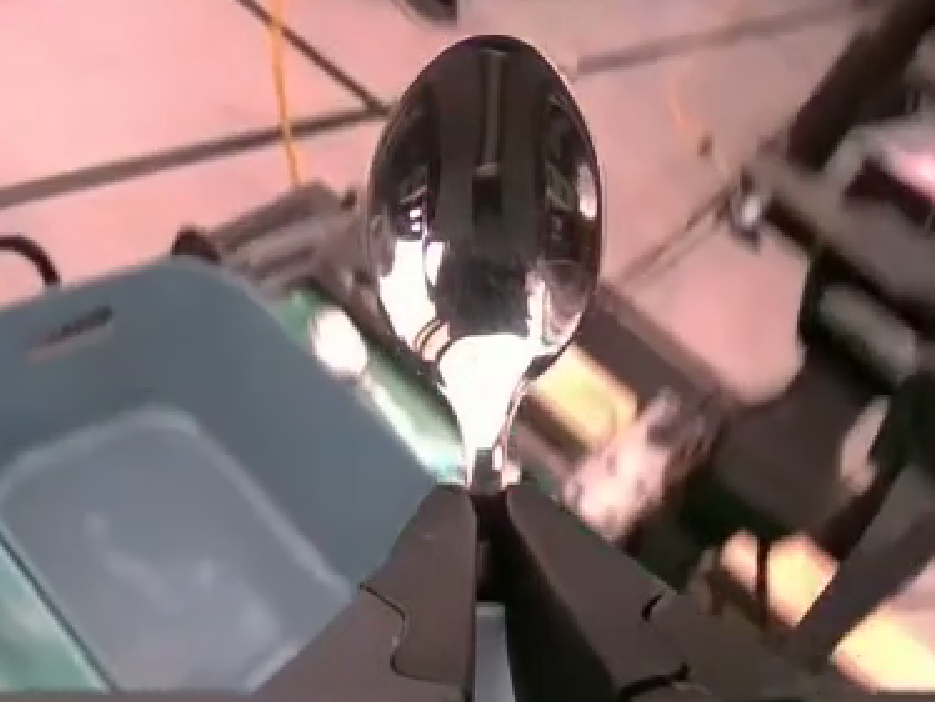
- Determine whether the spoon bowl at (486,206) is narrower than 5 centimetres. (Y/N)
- Y
